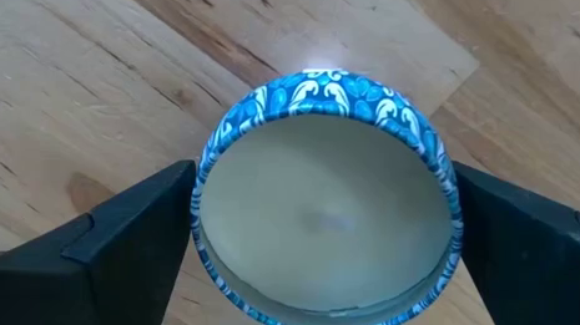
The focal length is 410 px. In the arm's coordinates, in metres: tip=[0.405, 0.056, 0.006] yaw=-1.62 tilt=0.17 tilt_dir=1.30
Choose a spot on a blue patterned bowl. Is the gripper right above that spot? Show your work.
Blue patterned bowl: at (338, 94)
Going straight down, the gripper lands at: (326, 175)
Offset right in the image ~ 0.003 m
Offset up in the image ~ 0.029 m
Image right, in the arm's axes = (cos(yaw), sin(yaw)) = (cos(-1.62), sin(-1.62)) = (-0.049, -0.999)
Image up, in the arm's axes = (-sin(yaw), cos(yaw)) = (0.999, -0.049)
Move = offset right * image right + offset up * image up = 0.003 * (-0.049, -0.999) + 0.029 * (0.999, -0.049) = (0.029, -0.004) m
Target = tip + move = (0.405, 0.056) + (0.029, -0.004) = (0.434, 0.052) m
Distance to move = sqrt(0.029**2 + (-0.004)**2) = 0.029 m
Lined up (within 0.02 m)? 0.029 >= 0.02, so no
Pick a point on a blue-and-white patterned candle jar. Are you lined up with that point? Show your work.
Blue-and-white patterned candle jar: at (327, 222)
Going straight down, the gripper lands at: (326, 175)
Offset right in the image ~ 0.001 m
Offset up in the image ~ -0.003 m
Image right, in the arm's axes = (cos(yaw), sin(yaw)) = (cos(-1.62), sin(-1.62)) = (-0.049, -0.999)
Image up, in the arm's axes = (-sin(yaw), cos(yaw)) = (0.999, -0.049)
Move = offset right * image right + offset up * image up = 0.001 * (-0.049, -0.999) + (-0.003) * (0.999, -0.049) = (-0.003, -0.001) m
Target = tip + move = (0.405, 0.056) + (-0.003, -0.001) = (0.402, 0.055) m
Distance to move = sqrt((-0.003)**2 + (-0.001)**2) = 0.003 m
Lined up (within 0.02 m)? 0.003 < 0.02, so yes
